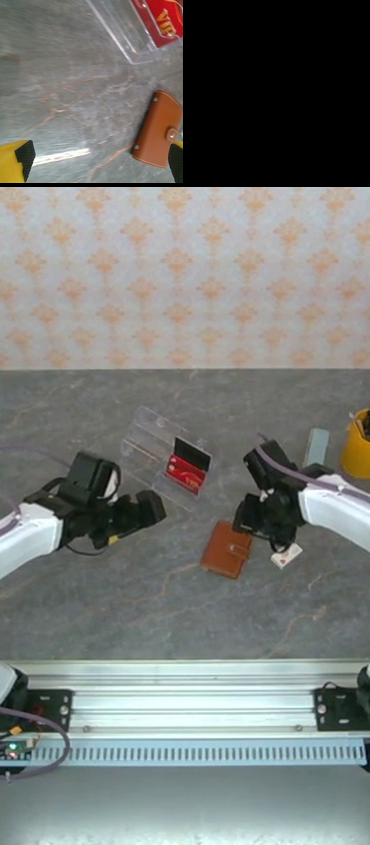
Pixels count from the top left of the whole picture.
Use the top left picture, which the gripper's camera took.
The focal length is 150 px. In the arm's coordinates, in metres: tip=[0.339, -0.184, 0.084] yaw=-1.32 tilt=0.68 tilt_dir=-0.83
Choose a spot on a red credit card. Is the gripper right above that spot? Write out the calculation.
Red credit card: pixel (170, 19)
Going straight down, the gripper lands at: (60, 117)
Offset right in the picture ≈ 0.105 m
Offset up in the picture ≈ 0.098 m
Picture right, in the arm's axes = (cos(yaw), sin(yaw)) = (cos(-1.32), sin(-1.32)) = (0.248, -0.969)
Picture up, in the arm's axes = (-sin(yaw), cos(yaw)) = (0.969, 0.248)
Move = offset right × picture right + offset up × picture up = 0.105 × (0.248, -0.969) + 0.098 × (0.969, 0.248) = (0.121, -0.077) m
Target = tip + move = (0.339, -0.184) + (0.121, -0.077) = (0.460, -0.261) m
Distance to move = √(0.121² + (-0.077)²) = 0.143 m
Lined up (within 0.02 m)? 0.143 ≥ 0.02, so no
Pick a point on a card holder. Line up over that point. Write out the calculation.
Card holder: pixel (158, 130)
Going straight down, the gripper lands at: (60, 117)
Offset right in the picture ≈ 0.138 m
Offset up in the picture ≈ -0.043 m
Picture right, in the arm's axes = (cos(yaw), sin(yaw)) = (cos(-1.32), sin(-1.32)) = (0.248, -0.969)
Picture up, in the arm's axes = (-sin(yaw), cos(yaw)) = (0.969, 0.248)
Move = offset right × picture right + offset up × picture up = 0.138 × (0.248, -0.969) + (-0.043) × (0.969, 0.248) = (-0.007, -0.144) m
Target = tip + move = (0.339, -0.184) + (-0.007, -0.144) = (0.332, -0.328) m
Distance to move = √((-0.007)² + (-0.144)²) = 0.144 m
Lined up before moving (within 0.02 m)? 0.144 ≥ 0.02, so no
